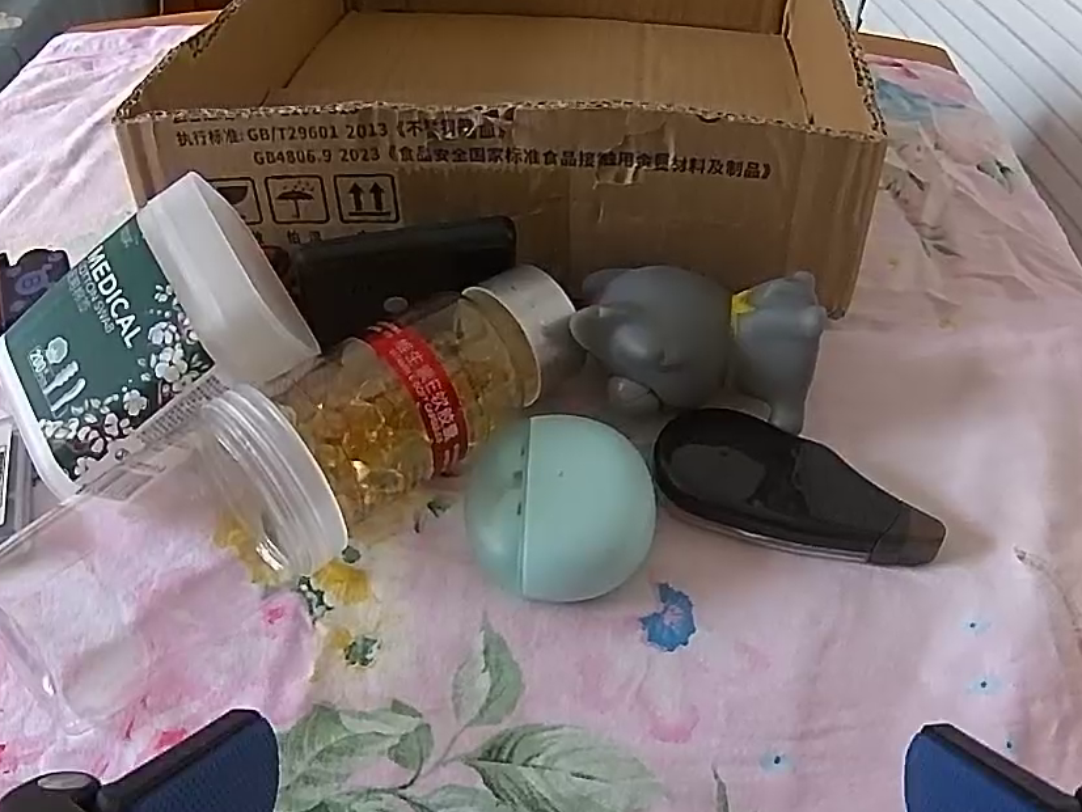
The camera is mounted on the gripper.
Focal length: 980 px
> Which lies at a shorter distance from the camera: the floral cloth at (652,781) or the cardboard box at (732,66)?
That's the floral cloth.
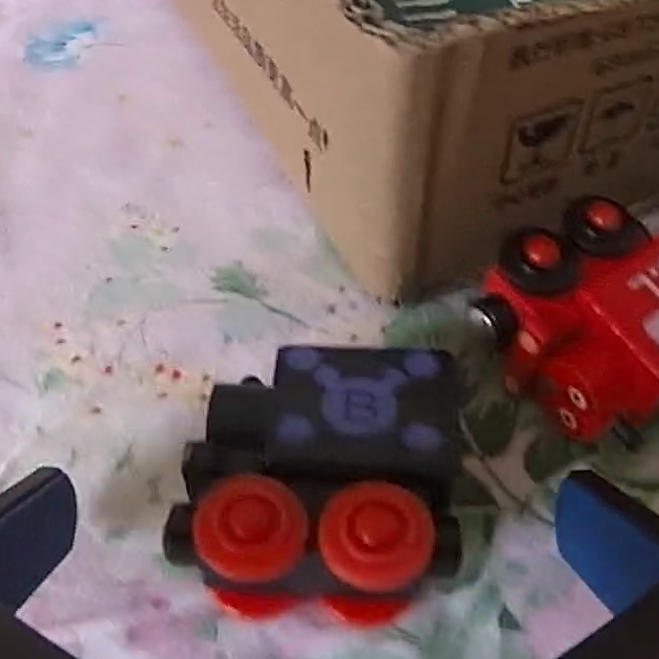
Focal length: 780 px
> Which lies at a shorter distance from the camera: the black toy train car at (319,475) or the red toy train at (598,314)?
That's the black toy train car.
